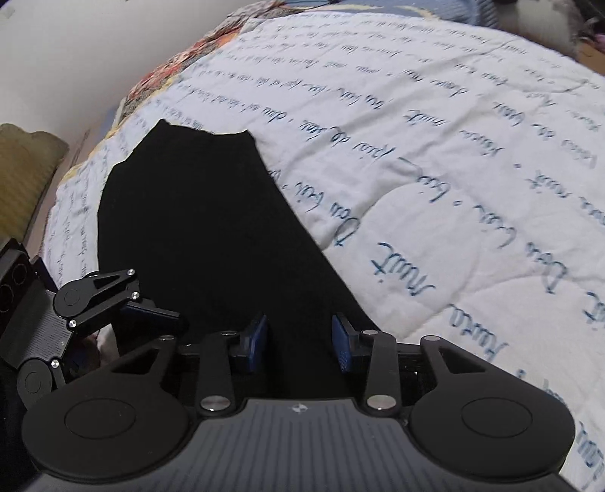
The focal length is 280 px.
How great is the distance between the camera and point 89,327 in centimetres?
16.9

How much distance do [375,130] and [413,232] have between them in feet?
0.377

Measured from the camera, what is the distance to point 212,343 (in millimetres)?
84

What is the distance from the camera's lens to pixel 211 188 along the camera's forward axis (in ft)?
0.848

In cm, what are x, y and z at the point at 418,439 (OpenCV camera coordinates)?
(2.3, 3.7, 4.5)

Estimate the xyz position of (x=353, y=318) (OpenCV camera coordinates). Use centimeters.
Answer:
(2.8, 3.5, 15.4)

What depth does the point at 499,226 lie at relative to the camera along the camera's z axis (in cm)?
14.9

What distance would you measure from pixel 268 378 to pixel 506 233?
0.560 ft

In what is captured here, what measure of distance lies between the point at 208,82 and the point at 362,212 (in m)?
0.495

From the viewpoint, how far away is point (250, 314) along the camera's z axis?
0.178 meters

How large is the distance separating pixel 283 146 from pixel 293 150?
1.7 centimetres

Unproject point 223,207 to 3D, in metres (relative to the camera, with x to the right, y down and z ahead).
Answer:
(-0.070, -0.043, 0.238)

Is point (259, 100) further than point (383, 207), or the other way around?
point (259, 100)

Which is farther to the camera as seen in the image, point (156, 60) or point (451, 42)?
point (156, 60)

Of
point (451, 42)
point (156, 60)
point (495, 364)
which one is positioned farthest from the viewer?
point (156, 60)

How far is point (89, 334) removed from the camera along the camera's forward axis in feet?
0.560

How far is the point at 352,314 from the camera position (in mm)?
156

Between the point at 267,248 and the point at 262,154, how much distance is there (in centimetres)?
12.0

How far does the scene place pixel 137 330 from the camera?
7.91 inches

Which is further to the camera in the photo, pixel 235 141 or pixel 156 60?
pixel 156 60

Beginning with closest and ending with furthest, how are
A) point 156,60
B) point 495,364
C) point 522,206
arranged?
point 495,364
point 522,206
point 156,60

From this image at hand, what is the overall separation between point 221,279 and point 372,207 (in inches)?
4.75

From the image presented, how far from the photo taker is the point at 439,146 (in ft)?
0.646
